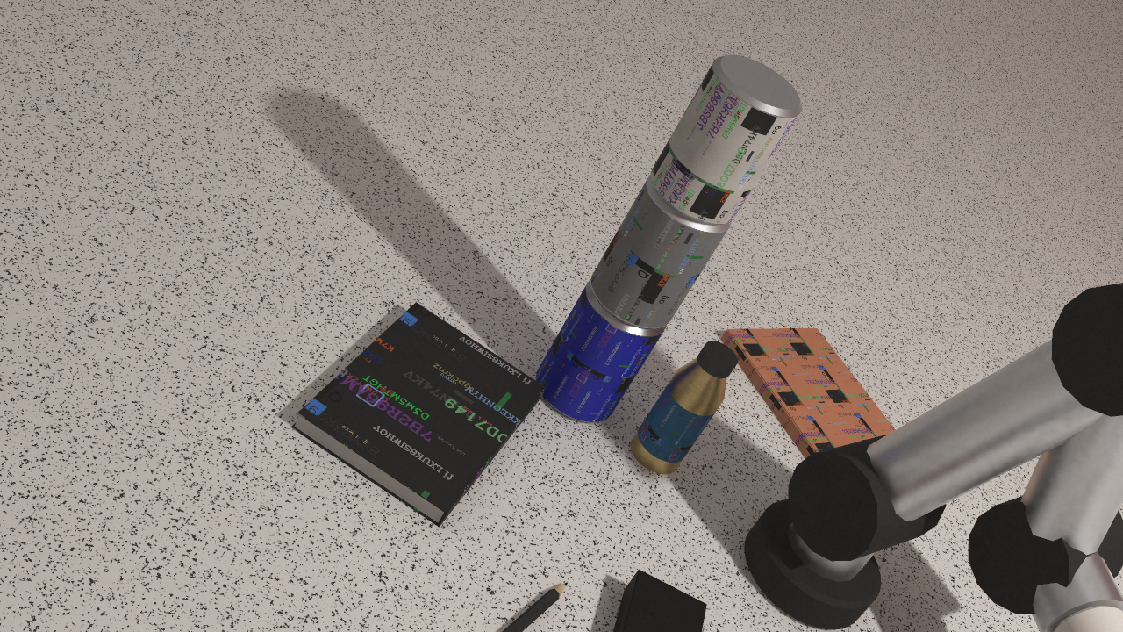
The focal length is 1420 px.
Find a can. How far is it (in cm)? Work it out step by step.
Position in the image: (653, 262)
Opposite edges: (614, 236), (694, 282)
Apparent span = sqrt((694 - 614)^2 + (282 - 236)^2) = 92 px
True span: about 7.2 cm
Depth = focal length * true span / apparent span = 1420 * 7.2 / 92 = 111.1 cm
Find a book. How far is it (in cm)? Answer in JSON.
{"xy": [807, 387], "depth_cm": 136.4}
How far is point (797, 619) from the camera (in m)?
1.12
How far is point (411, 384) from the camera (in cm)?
111.6
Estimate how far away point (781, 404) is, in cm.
132.4
